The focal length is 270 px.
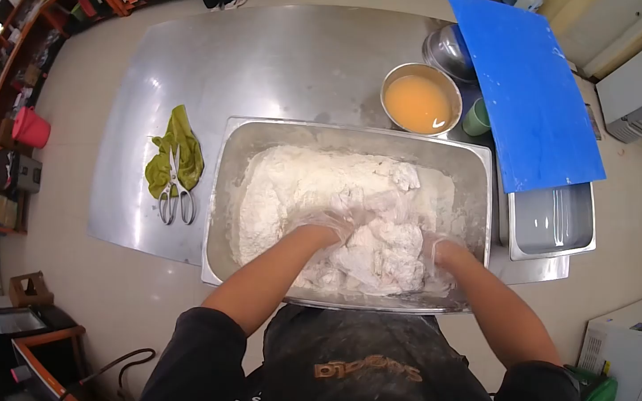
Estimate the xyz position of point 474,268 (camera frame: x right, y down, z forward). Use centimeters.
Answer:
(25.3, 11.8, 39.7)

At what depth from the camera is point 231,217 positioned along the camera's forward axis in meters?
0.55

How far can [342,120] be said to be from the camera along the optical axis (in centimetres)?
63.2

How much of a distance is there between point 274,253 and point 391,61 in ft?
1.98

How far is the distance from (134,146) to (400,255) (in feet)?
2.48

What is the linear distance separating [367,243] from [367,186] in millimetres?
132

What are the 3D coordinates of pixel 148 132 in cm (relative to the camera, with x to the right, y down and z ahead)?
(-50.1, -18.3, 65.5)

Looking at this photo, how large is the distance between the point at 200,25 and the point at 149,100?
0.33m

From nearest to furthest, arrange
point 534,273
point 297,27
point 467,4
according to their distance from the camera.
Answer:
point 467,4, point 297,27, point 534,273

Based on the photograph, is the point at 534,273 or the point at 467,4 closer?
the point at 467,4

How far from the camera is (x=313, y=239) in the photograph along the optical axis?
0.43 meters

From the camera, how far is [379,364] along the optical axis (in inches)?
9.56

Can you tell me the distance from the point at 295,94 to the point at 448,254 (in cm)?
52.5

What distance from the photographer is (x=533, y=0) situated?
1.00 metres

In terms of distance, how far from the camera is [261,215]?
53.0 centimetres

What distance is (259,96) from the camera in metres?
0.68

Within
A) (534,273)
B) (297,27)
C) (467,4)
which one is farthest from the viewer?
(534,273)

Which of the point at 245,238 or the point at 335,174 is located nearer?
the point at 245,238

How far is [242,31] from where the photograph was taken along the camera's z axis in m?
0.74

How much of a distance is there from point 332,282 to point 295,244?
133 mm

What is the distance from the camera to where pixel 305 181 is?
60.3cm

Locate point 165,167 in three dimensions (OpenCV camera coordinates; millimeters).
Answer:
(-400, -79, 613)
